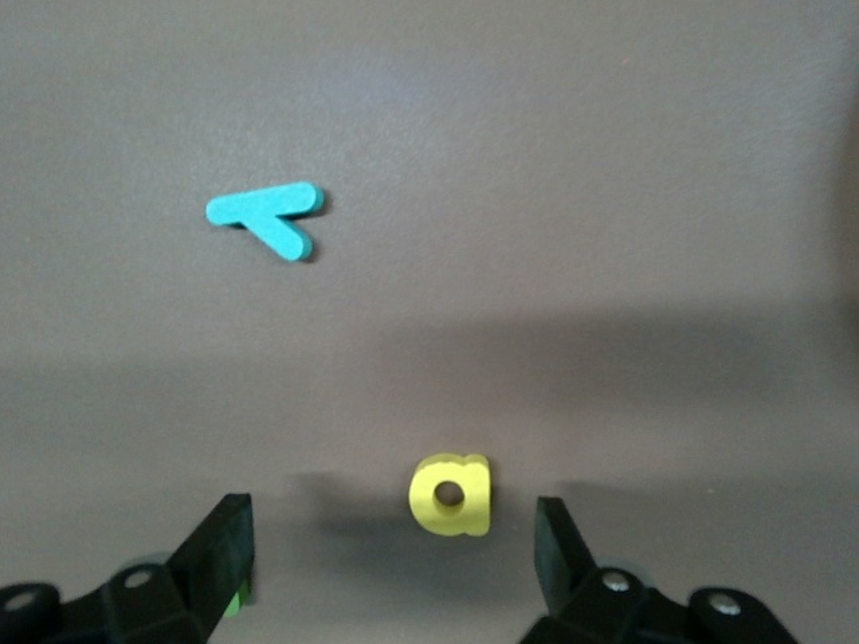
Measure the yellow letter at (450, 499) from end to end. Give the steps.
Actual span ≈ 2.5 cm
Edge pixels: (450, 454), (450, 535)
Span in the image = 535 − 454 = 81 px
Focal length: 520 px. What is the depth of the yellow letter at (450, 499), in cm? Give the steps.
Depth = focal length × actual span ÷ span in the image = 520 × 2.5 ÷ 81 = 16.0 cm
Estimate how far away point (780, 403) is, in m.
0.15
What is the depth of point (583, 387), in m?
0.16
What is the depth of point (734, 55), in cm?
14.3
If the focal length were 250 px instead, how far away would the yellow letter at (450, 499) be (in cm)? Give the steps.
Depth = focal length × actual span ÷ span in the image = 250 × 2.5 ÷ 81 = 7.7 cm
